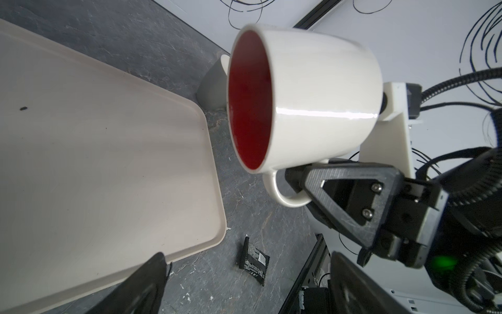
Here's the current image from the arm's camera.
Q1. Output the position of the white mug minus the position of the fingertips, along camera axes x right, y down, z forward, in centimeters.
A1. 2.9, -8.4, -0.6

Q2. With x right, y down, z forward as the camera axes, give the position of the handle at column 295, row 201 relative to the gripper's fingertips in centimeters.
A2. 3.6, -2.1, 4.1

